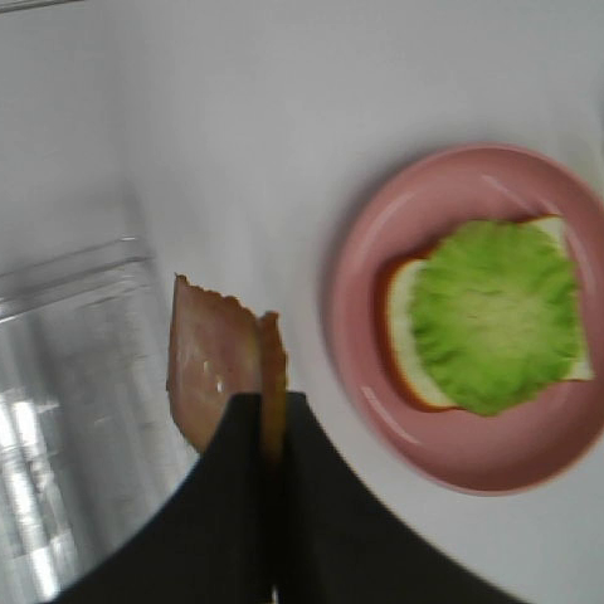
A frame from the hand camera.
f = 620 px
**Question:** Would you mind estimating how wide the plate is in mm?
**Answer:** That'd be about 201 millimetres.

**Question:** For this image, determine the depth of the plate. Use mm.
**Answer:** That's 387 millimetres.

